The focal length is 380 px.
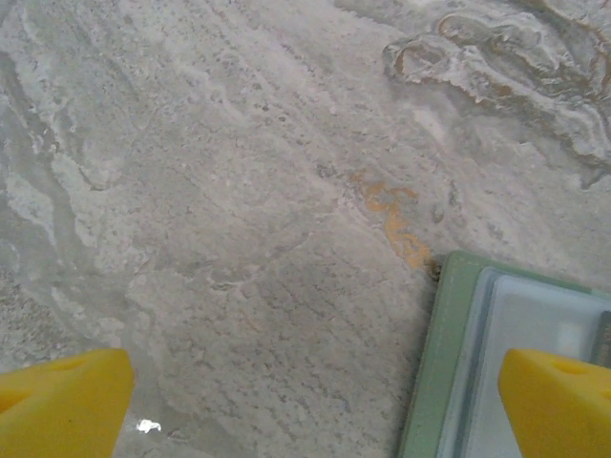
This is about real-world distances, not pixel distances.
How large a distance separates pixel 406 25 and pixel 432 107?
39 mm

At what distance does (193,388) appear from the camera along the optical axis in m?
0.134

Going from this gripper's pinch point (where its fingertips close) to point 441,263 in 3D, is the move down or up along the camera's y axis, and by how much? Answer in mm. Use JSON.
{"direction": "up", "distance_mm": 22}

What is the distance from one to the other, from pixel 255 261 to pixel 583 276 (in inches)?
5.05

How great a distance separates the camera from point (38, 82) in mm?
151

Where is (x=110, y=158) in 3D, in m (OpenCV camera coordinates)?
(-0.079, -0.028, 0.147)

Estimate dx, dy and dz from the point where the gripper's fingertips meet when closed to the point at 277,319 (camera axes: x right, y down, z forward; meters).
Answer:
(-0.013, -0.002, 0.046)

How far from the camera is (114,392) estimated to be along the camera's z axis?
0.086 m

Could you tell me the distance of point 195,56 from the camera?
0.510ft

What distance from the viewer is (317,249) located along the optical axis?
144 millimetres

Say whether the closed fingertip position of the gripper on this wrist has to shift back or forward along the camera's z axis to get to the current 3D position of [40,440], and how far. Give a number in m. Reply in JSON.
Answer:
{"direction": "back", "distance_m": 0.029}

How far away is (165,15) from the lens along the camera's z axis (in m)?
0.158

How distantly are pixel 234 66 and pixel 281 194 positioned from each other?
0.058 meters

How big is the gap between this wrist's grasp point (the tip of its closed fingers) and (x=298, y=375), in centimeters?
4.7

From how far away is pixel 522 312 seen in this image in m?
0.142

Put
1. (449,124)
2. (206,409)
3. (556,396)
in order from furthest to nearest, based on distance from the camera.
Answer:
(449,124) → (206,409) → (556,396)

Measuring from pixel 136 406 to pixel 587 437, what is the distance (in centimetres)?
13.2

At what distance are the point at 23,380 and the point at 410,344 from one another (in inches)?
4.55

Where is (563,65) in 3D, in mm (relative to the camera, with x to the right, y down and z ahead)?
(110, -71, 161)

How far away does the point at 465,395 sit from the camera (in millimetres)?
137

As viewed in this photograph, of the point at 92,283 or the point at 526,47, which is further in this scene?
the point at 526,47

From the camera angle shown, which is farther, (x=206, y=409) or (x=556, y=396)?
(x=206, y=409)

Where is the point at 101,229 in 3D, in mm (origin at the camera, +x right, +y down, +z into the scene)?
(-80, 0, 142)

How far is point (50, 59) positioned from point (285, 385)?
162 millimetres

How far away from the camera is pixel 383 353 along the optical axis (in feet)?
0.453

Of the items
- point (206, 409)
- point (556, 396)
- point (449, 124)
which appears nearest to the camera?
point (556, 396)
